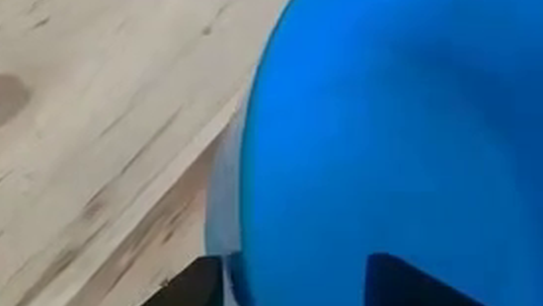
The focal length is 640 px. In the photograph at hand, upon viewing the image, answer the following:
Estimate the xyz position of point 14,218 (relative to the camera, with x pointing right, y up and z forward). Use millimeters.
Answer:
(-87, -22, 215)

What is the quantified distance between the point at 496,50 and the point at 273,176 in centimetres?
6.2

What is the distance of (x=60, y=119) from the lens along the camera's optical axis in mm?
225

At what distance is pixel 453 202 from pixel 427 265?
17 millimetres

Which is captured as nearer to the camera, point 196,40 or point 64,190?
point 64,190

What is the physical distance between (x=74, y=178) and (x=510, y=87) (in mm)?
145

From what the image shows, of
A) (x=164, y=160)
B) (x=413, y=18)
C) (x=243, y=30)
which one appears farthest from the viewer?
(x=243, y=30)

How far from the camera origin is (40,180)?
8.64 inches

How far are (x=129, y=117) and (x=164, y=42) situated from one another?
0.107 feet

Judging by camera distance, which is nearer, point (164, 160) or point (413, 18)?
point (413, 18)

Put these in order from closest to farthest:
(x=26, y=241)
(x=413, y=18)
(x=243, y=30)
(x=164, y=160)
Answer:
(x=413, y=18), (x=26, y=241), (x=164, y=160), (x=243, y=30)

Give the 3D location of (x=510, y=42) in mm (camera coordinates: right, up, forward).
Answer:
(55, 25, 152)

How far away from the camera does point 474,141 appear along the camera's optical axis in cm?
16.1

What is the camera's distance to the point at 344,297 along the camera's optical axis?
0.140 meters

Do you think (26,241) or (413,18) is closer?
(413,18)

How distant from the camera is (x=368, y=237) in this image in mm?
147

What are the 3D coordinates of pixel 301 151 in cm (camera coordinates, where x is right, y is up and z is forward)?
(0.6, 0.0, 14.0)

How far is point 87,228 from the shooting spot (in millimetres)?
225

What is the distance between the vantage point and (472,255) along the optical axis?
0.517 ft

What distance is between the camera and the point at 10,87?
8.58 inches

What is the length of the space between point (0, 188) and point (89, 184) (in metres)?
0.030

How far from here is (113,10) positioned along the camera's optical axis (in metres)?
0.237
